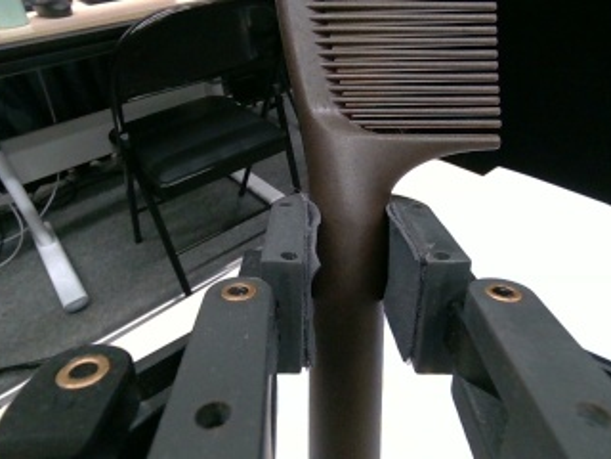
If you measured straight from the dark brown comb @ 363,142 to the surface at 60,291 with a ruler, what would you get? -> 1424 mm
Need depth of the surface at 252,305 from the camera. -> 71 mm
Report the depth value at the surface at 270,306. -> 70 mm
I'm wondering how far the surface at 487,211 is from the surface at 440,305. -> 382 mm
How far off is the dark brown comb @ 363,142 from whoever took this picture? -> 98 mm
